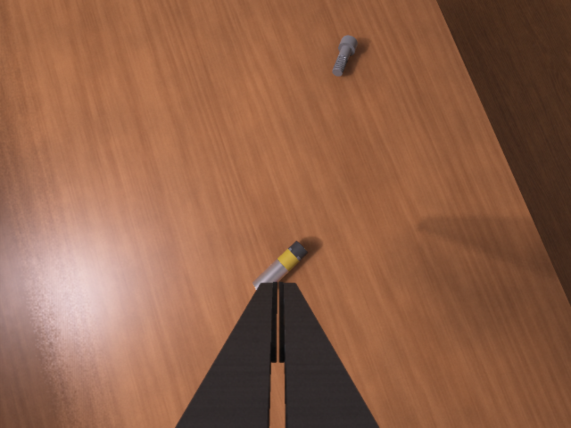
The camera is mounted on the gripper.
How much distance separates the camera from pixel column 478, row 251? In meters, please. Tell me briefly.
Roughly 0.235 m from the viewpoint.
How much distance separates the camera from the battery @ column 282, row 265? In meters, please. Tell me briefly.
Roughly 0.215 m from the viewpoint.
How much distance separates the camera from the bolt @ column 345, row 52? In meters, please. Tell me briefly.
Roughly 0.238 m from the viewpoint.
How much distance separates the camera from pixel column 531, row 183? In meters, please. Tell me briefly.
Roughly 1.004 m from the viewpoint.
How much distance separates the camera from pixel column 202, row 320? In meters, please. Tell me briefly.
Roughly 0.222 m from the viewpoint.
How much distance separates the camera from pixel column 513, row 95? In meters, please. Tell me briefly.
Roughly 1.040 m from the viewpoint.
